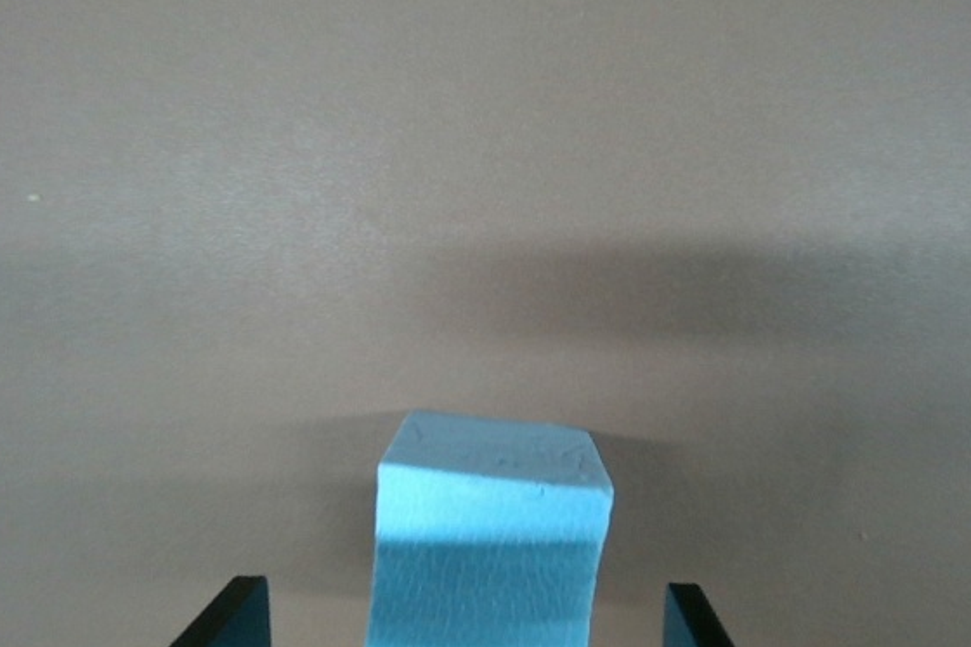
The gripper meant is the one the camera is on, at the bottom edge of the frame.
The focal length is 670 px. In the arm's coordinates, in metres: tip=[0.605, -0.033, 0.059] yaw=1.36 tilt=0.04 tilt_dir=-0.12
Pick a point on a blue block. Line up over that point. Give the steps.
Blue block: pixel (489, 576)
Where the gripper would land: (468, 619)
Offset right in the picture ≈ 0.006 m
Offset up in the picture ≈ 0.010 m
Picture right, in the arm's axes = (cos(yaw), sin(yaw)) = (cos(1.36), sin(1.36)) = (0.209, 0.978)
Picture up, in the arm's axes = (-sin(yaw), cos(yaw)) = (-0.978, 0.209)
Move = offset right × picture right + offset up × picture up = 0.006 × (0.209, 0.978) + 0.010 × (-0.978, 0.209) = (-0.009, 0.008) m
New position = tip + move = (0.605, -0.033) + (-0.009, 0.008) = (0.596, -0.025) m
Length of the move = √((-0.009)² + 0.008²) = 0.012 m
Already lined up (within 0.02 m)? 0.012 < 0.02, so yes
